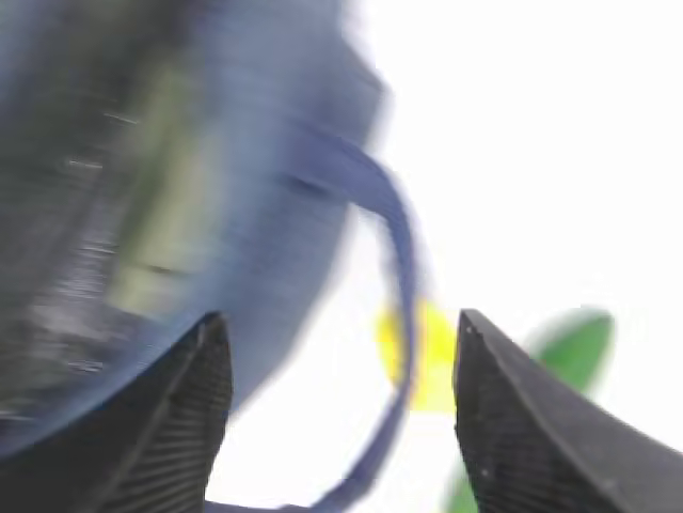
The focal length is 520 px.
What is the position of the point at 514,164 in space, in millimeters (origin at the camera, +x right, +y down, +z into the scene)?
(96, -41, 296)

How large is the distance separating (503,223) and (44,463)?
0.26 m

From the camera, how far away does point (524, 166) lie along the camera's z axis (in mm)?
295

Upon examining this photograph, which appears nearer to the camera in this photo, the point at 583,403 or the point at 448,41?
the point at 583,403

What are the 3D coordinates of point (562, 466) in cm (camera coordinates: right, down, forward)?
(2.7, 2.9, 6.6)

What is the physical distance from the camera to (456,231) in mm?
298

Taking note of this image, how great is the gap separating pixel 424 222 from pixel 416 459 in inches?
5.10

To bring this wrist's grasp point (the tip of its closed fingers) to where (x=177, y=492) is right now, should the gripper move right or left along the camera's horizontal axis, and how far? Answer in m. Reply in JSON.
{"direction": "left", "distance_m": 0.025}

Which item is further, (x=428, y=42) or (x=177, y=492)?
(x=428, y=42)

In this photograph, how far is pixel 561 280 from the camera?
0.28 metres

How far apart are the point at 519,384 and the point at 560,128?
24.3cm

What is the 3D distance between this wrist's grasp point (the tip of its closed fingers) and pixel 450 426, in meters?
0.19

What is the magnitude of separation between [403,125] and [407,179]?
3.4 cm

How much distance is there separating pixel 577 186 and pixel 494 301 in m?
0.08

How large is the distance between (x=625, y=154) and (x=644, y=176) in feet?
0.05

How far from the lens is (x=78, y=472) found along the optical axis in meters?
0.06

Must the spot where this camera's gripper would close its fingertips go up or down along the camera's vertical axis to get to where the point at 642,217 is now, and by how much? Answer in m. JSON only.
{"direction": "up", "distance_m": 0.036}

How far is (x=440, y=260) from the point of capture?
0.975 feet

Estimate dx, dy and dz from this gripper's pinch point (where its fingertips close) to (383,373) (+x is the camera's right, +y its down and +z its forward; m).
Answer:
(0.024, 0.051, 0.175)

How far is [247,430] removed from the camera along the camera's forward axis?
31.1cm

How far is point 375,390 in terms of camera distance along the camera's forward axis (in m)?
0.30

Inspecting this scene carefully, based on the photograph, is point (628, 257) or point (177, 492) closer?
point (177, 492)

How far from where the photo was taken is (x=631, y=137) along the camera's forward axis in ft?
0.93

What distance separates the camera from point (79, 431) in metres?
0.07

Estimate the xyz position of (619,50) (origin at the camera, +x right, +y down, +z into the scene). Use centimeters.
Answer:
(15.4, -10.4, 29.4)
